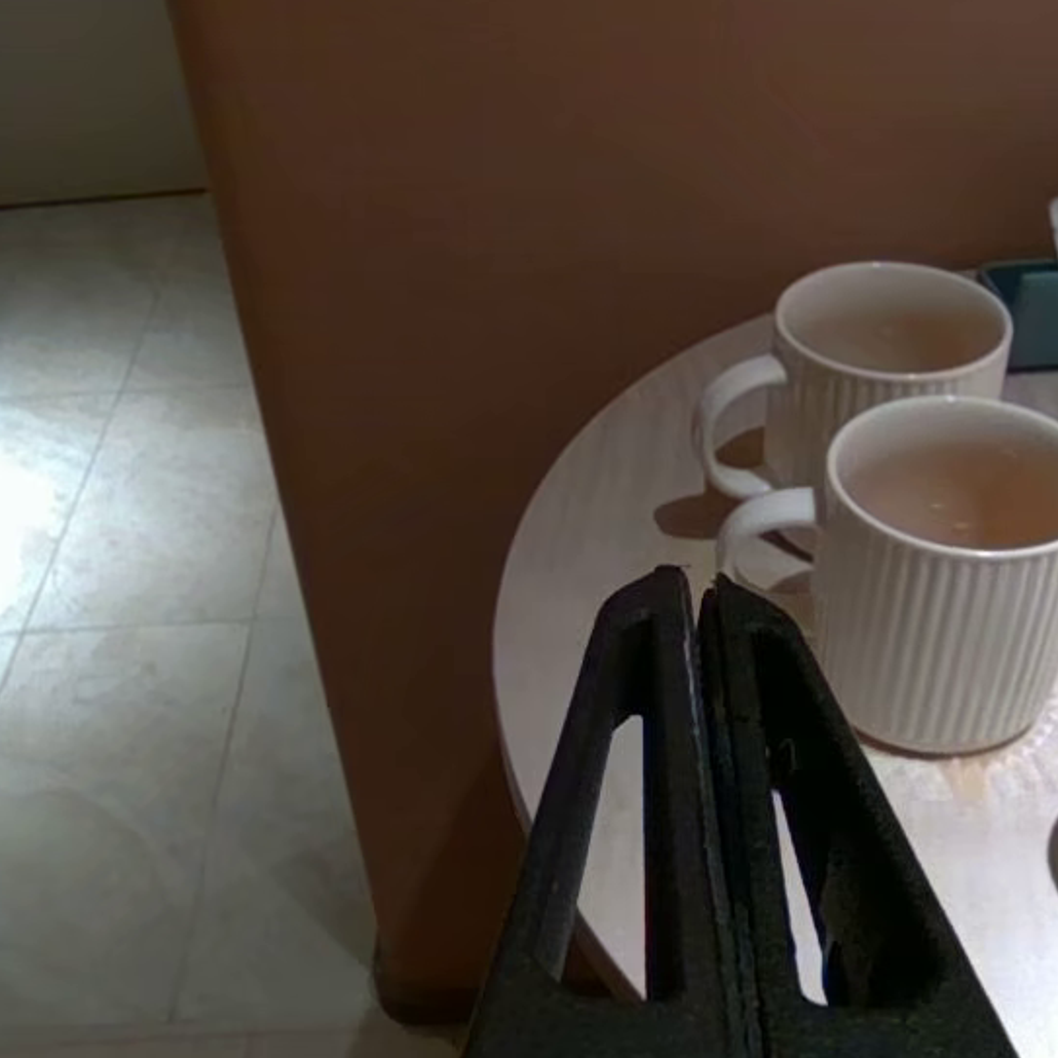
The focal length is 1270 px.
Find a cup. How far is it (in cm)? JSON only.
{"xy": [955, 511], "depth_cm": 47.6}
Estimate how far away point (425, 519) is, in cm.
84.9
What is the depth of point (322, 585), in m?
0.884
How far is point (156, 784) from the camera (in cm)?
143.3
